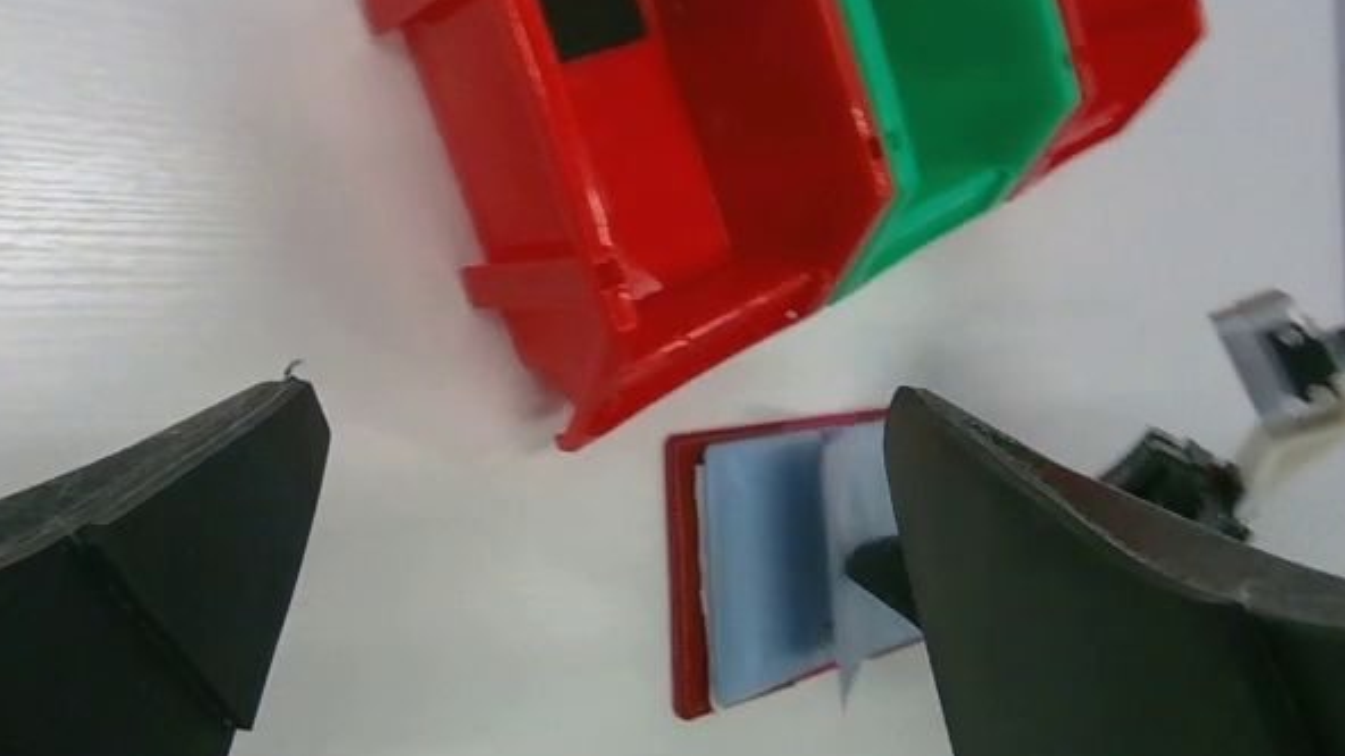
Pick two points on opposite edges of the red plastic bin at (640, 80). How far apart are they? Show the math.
Real size ≈ 12.7 cm
Edges: (445, 140), (841, 19)
Size in pixels = √((841 − 445)² + (140 − 19)²) = 414 px
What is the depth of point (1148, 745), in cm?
7.1
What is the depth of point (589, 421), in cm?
29.1
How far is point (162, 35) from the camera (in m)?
0.264
